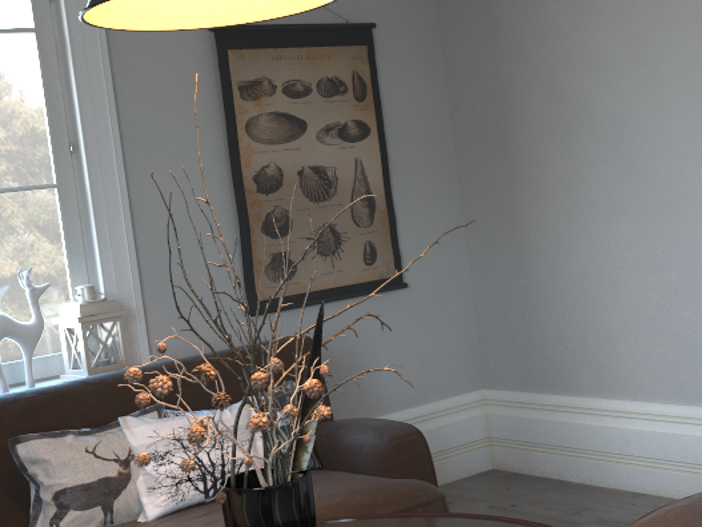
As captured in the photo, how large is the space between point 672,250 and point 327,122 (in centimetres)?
149

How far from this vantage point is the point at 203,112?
15.0 feet

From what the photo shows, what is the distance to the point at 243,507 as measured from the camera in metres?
2.23

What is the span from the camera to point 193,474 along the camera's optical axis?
3.46 metres

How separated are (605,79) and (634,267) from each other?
2.40 ft

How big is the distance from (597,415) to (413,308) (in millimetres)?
921

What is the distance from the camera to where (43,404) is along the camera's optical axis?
3589 millimetres

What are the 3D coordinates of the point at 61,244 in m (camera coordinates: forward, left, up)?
(4.30, 1.04, 0.07)

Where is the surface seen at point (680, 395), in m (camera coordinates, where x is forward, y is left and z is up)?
(4.40, -1.24, -0.50)

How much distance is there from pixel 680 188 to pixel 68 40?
89.6 inches

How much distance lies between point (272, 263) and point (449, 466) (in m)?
1.24

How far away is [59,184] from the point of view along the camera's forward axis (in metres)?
4.30

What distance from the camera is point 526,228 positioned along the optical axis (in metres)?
4.97

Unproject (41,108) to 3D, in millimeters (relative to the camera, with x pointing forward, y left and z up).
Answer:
(4278, 1104, 553)

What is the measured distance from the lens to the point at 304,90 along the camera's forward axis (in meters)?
4.80

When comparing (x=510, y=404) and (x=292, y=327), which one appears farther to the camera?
(x=510, y=404)

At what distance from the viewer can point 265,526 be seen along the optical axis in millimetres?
2220

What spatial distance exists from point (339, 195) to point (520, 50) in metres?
0.96

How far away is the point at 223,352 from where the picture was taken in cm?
398

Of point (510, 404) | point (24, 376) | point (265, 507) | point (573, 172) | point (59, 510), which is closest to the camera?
point (265, 507)

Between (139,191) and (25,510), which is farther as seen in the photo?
(139,191)

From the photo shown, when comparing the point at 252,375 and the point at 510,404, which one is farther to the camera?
the point at 510,404

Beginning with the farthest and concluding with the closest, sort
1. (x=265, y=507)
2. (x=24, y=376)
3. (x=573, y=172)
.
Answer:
(x=573, y=172), (x=24, y=376), (x=265, y=507)
